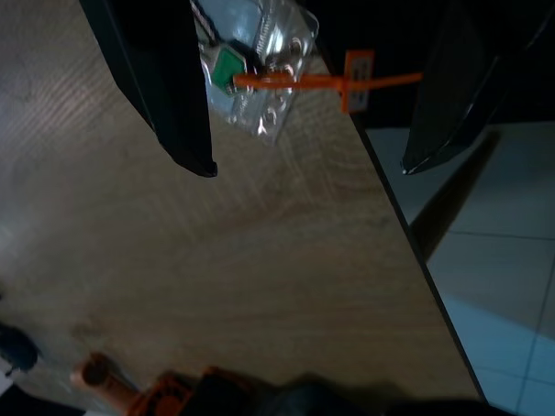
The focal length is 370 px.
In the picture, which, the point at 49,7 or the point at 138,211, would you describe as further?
the point at 138,211

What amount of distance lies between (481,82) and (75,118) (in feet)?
0.83

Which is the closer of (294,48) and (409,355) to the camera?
(294,48)

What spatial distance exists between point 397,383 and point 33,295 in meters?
0.52

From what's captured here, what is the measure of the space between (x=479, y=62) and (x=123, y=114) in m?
0.21

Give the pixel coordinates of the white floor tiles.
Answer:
(498,297)

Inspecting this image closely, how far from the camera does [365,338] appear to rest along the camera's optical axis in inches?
9.87

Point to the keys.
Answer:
[227, 68]

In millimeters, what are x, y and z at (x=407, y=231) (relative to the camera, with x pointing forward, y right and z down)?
(190, 67, 12)

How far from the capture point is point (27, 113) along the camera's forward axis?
271 millimetres

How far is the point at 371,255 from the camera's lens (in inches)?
8.07

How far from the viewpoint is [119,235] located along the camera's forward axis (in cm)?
31.8

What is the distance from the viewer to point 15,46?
9.20 inches

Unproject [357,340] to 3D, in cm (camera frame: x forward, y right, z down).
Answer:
(25.6, 5.6, 9.3)

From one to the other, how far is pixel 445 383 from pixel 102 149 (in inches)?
11.14

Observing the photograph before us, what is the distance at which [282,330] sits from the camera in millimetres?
291

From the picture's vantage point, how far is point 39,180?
32.6 cm

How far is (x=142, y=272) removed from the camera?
13.46 inches

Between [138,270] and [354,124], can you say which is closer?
[354,124]
